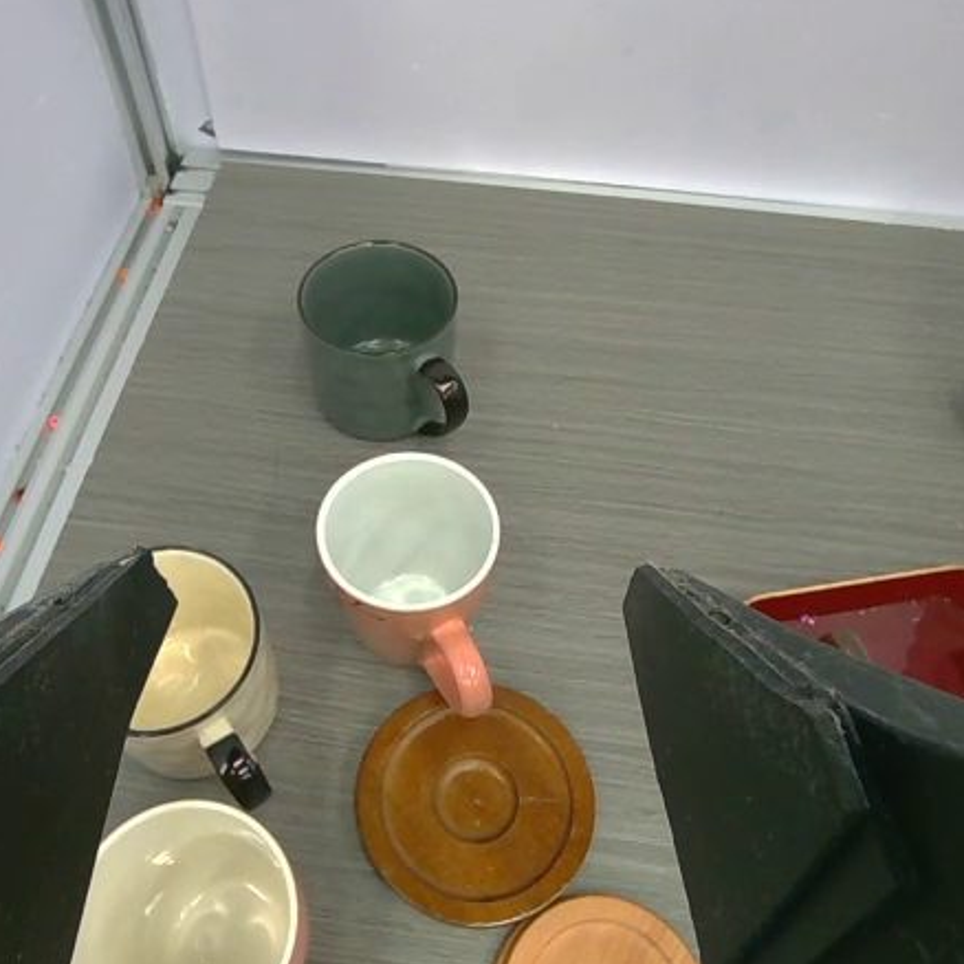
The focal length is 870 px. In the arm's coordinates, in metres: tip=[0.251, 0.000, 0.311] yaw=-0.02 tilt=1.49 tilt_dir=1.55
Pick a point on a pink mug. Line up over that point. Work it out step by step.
Pink mug: at (406, 524)
Going straight down, the gripper lands at: (409, 889)
Offset right in the picture ≈ 0.000 m
Offset up in the picture ≈ 0.162 m
Picture right, in the arm's axes = (cos(yaw), sin(yaw)) = (cos(-0.02), sin(-0.02)) = (1.000, -0.020)
Picture up, in the arm's axes = (-sin(yaw), cos(yaw)) = (0.020, 1.000)
Move = offset right × picture right + offset up × picture up = 0.000 × (1.000, -0.020) + 0.162 × (0.020, 1.000) = (0.003, 0.162) m
Target = tip + move = (0.251, 0.000) + (0.003, 0.162) = (0.254, 0.162) m
Length of the move = √(0.003² + 0.162²) = 0.162 m
Already lined up (within 0.02 m)? 0.162 ≥ 0.02, so no
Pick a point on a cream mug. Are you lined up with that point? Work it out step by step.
Cream mug: at (225, 709)
Going straight down, the gripper lands at: (409, 889)
Offset right in the picture ≈ -0.075 m
Offset up in the picture ≈ 0.059 m
Picture right, in the arm's axes = (cos(yaw), sin(yaw)) = (cos(-0.02), sin(-0.02)) = (1.000, -0.020)
Picture up, in the arm's axes = (-sin(yaw), cos(yaw)) = (0.020, 1.000)
Move = offset right × picture right + offset up × picture up = -0.075 × (1.000, -0.020) + 0.059 × (0.020, 1.000) = (-0.074, 0.060) m
Target = tip + move = (0.251, 0.000) + (-0.074, 0.060) = (0.177, 0.060) m
Length of the move = √((-0.074)² + 0.060²) = 0.095 m
Lined up (within 0.02 m)? 0.095 ≥ 0.02, so no
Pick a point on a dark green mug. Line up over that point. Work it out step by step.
Dark green mug: at (377, 302)
Going straight down, the gripper lands at: (409, 889)
Offset right in the picture ≈ -0.017 m
Offset up in the picture ≈ 0.324 m
Picture right, in the arm's axes = (cos(yaw), sin(yaw)) = (cos(-0.02), sin(-0.02)) = (1.000, -0.020)
Picture up, in the arm's axes = (-sin(yaw), cos(yaw)) = (0.020, 1.000)
Move = offset right × picture right + offset up × picture up = -0.017 × (1.000, -0.020) + 0.324 × (0.020, 1.000) = (-0.011, 0.324) m
Target = tip + move = (0.251, 0.000) + (-0.011, 0.324) = (0.240, 0.324) m
Length of the move = √((-0.011)² + 0.324²) = 0.324 m
Already lined up (within 0.02 m)? 0.324 ≥ 0.02, so no
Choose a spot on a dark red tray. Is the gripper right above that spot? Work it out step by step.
Dark red tray: at (921, 621)
Going straight down, the gripper lands at: (409, 889)
Offset right in the picture ≈ 0.276 m
Offset up in the picture ≈ 0.132 m
Picture right, in the arm's axes = (cos(yaw), sin(yaw)) = (cos(-0.02), sin(-0.02)) = (1.000, -0.020)
Picture up, in the arm's axes = (-sin(yaw), cos(yaw)) = (0.020, 1.000)
Move = offset right × picture right + offset up × picture up = 0.276 × (1.000, -0.020) + 0.132 × (0.020, 1.000) = (0.279, 0.126) m
Target = tip + move = (0.251, 0.000) + (0.279, 0.126) = (0.530, 0.126) m
Length of the move = √(0.279² + 0.126²) = 0.306 m
Lined up (within 0.02 m)? 0.306 ≥ 0.02, so no
